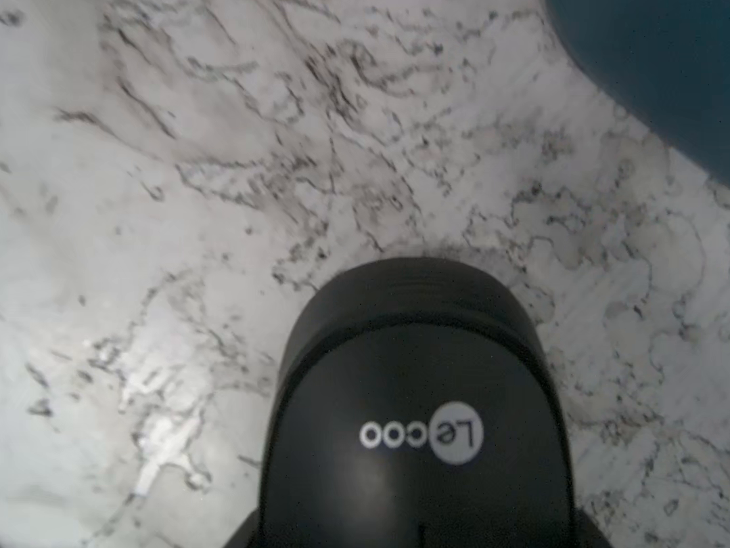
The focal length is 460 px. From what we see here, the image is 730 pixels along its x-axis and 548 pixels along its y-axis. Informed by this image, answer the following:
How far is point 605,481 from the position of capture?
0.410 feet

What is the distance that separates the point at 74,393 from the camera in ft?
0.388

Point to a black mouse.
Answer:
[408,395]

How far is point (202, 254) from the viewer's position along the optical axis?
0.121 meters

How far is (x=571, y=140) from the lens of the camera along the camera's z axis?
127 mm

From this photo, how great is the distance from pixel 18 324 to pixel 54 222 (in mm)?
23

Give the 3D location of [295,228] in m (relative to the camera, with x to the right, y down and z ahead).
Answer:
(-0.017, -0.011, 0.122)

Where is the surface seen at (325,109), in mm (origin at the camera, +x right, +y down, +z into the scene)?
(-9, -40, 124)

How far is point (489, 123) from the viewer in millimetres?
126

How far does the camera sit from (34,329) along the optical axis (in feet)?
0.389

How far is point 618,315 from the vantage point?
127mm

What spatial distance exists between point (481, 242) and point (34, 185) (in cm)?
11.0

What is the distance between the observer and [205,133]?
12.2 centimetres

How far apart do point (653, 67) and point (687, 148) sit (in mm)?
31
